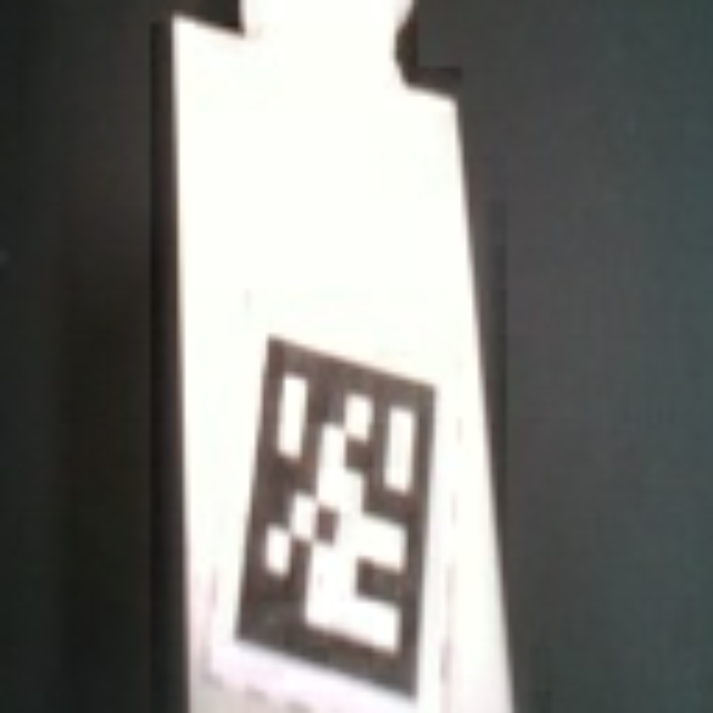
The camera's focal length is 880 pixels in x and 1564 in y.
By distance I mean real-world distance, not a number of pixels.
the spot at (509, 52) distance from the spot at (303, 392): 6.6 centimetres
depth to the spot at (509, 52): 14.9 centimetres
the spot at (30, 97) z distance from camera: 14.1 centimetres
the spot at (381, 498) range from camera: 9.8 centimetres
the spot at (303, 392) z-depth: 10.0 centimetres
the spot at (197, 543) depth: 9.6 centimetres
